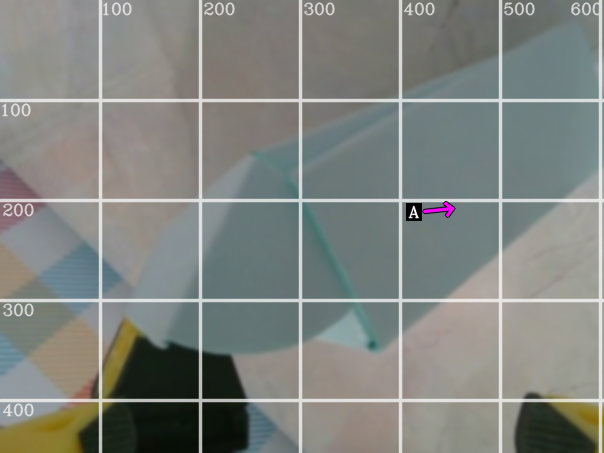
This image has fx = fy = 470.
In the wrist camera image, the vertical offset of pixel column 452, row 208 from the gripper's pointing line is 34 millimeters up.
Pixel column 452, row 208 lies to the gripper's right.
